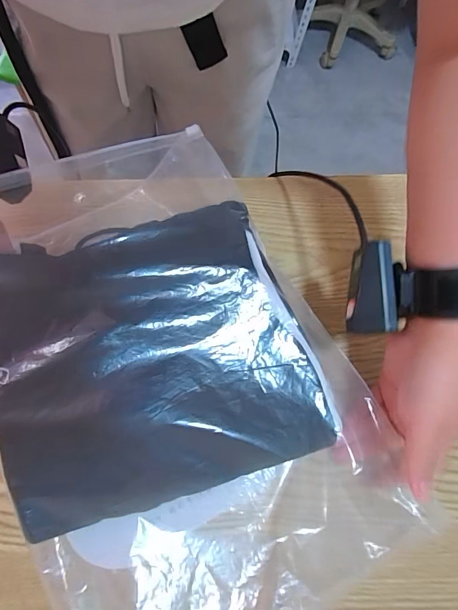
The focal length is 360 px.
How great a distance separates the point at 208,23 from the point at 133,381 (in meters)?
0.35

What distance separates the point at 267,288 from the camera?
0.30 meters

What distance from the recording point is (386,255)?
283mm

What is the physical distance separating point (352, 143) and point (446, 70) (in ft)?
4.37

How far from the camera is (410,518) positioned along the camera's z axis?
1.008ft

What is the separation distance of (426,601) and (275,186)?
406 millimetres

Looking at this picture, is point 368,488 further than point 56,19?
No

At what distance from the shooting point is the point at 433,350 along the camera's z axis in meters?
0.26

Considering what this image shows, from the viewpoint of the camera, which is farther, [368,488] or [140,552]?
[368,488]

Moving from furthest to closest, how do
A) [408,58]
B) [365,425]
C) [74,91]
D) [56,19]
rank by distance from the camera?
[408,58], [74,91], [56,19], [365,425]

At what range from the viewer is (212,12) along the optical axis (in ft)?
1.17

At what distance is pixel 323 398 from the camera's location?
28.7 centimetres

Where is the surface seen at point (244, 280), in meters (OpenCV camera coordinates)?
(0.010, -0.017, 0.291)

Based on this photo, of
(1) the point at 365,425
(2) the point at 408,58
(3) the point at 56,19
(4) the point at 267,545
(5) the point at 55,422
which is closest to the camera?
(5) the point at 55,422

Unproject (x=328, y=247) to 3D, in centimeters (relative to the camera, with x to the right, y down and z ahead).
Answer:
(10.2, -5.9, 40.3)

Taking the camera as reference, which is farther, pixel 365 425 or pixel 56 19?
pixel 56 19

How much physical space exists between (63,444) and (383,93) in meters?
1.71

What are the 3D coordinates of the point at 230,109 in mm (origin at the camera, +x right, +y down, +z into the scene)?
(-2, -244, 474)

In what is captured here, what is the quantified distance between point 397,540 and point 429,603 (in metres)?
0.05

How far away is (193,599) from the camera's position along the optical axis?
0.806 feet

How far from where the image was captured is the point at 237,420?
26.2cm

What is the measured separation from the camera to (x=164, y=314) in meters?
0.28
